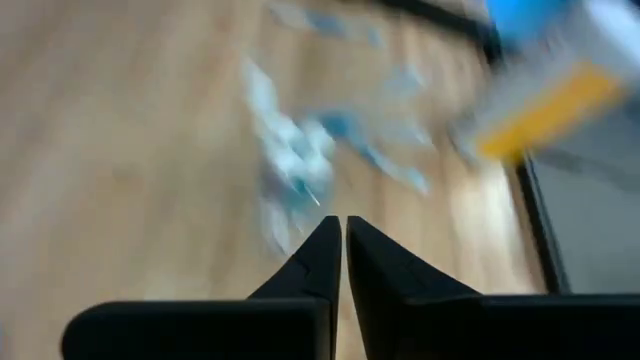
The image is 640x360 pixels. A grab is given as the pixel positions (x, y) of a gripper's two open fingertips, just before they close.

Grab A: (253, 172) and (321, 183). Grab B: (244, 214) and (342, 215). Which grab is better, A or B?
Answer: A

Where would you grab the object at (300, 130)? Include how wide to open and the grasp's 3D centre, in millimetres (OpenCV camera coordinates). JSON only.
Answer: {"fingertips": [[249, 158], [328, 173]], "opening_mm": 74, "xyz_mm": [-25, -10, 297]}

